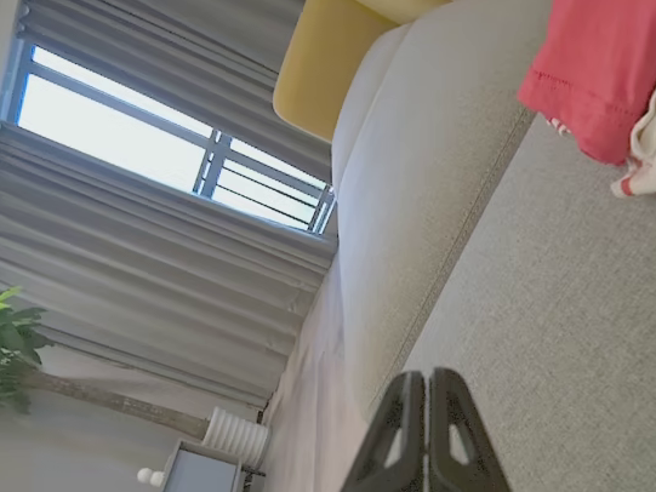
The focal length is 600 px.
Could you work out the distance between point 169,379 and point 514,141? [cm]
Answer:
402
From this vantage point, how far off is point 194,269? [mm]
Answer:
4040
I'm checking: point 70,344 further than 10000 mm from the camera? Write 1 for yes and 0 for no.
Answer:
0
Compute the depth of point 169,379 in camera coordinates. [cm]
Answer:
424
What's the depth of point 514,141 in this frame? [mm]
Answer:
571
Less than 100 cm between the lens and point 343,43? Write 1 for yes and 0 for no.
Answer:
0
